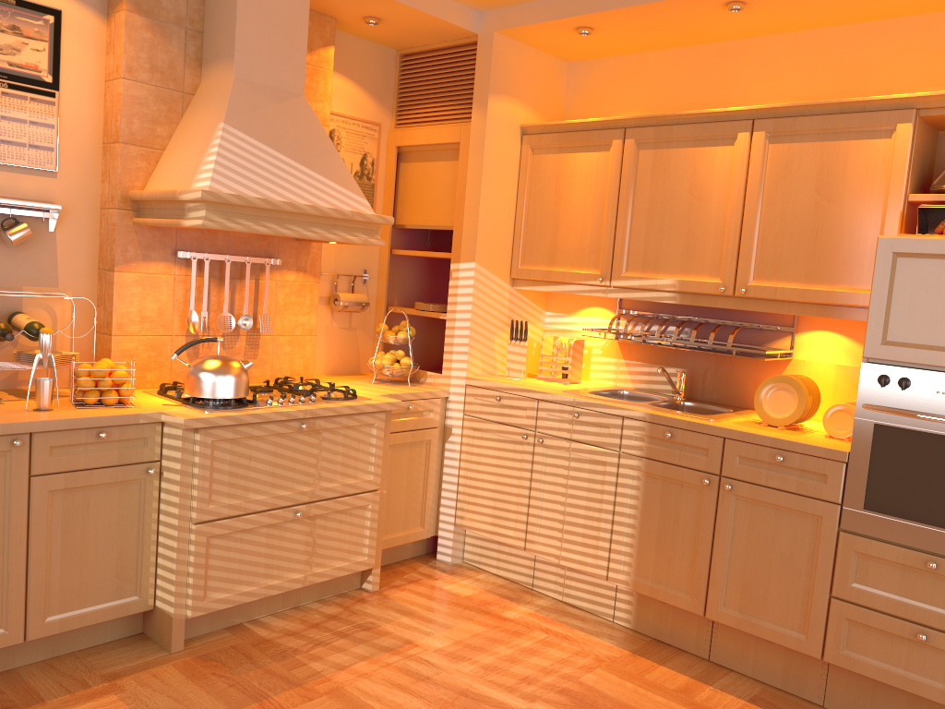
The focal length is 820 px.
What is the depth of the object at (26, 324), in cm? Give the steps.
Endpoints: (9, 315), (39, 333)
Real span ~ 13.2 cm
Span in pixels = sqrt((39 - 9)**2 + (333 - 315)**2) = 35 px
Depth = focal length * real span / span in pixels = 820 * 13.2 / 35 = 309.3 cm
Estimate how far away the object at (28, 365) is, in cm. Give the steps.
Endpoints: (5, 366), (65, 365)
Real span ~ 22.7 cm
Span in pixels = sqrt((65 - 5)**2 + (366 - 365)**2) = 60 px
Depth = focal length * real span / span in pixels = 820 * 22.7 / 60 = 310.2 cm
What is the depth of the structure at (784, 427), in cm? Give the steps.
Endpoints: (761, 426), (804, 426)
Real span ~ 17.1 cm
Span in pixels = 804 - 761 = 43 px
Depth = focal length * real span / span in pixels = 820 * 17.1 / 43 = 326.1 cm
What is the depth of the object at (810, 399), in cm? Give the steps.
Endpoints: (801, 374), (806, 420)
Real span ~ 18.4 cm
Span in pixels = sqrt((806 - 801)**2 + (420 - 374)**2) = 46 px
Depth = focal length * real span / span in pixels = 820 * 18.4 / 46 = 328.0 cm
